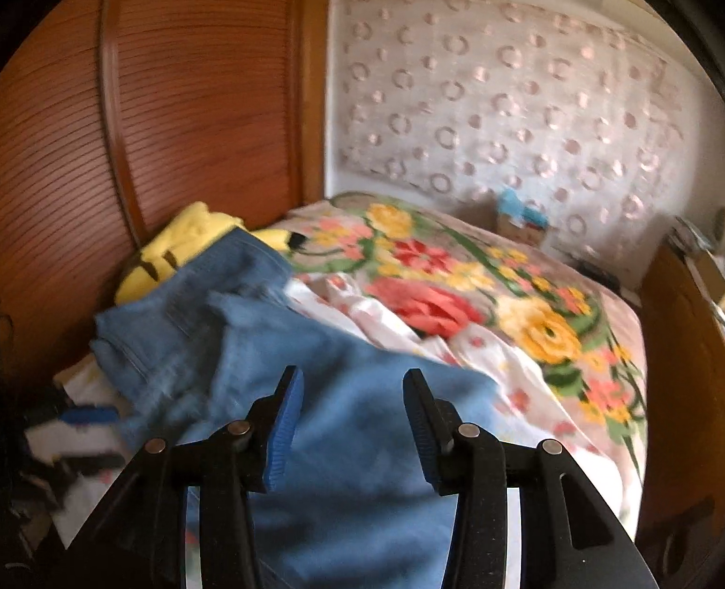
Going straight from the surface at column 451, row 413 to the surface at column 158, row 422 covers 252 mm.
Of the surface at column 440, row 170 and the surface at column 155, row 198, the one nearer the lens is the surface at column 155, row 198.
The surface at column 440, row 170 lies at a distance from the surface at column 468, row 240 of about 851 mm.
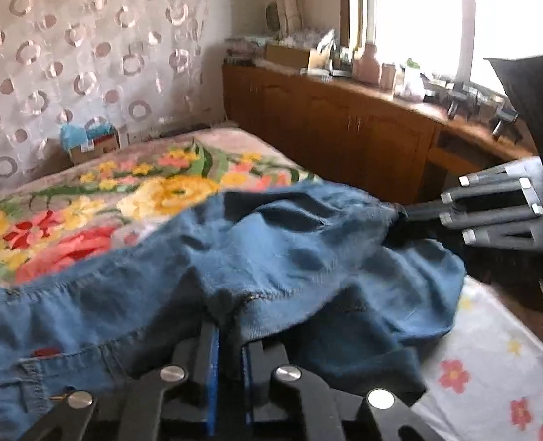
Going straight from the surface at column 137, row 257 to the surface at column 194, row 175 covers 815 mm.
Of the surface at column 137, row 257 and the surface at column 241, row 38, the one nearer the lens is the surface at column 137, row 257.
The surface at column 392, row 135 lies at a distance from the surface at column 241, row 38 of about 1197 mm.
